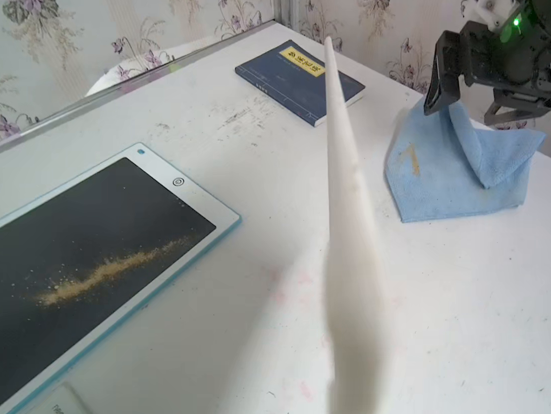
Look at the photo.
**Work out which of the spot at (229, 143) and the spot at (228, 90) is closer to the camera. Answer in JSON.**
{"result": "spot at (229, 143)"}

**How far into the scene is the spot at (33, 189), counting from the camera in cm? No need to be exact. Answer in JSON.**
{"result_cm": 47}

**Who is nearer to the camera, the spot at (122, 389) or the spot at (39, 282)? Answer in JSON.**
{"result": "spot at (122, 389)"}

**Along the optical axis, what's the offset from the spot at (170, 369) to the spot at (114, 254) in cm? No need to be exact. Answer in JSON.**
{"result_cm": 8}

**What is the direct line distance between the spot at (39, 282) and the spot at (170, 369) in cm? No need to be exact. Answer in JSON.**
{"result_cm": 16}

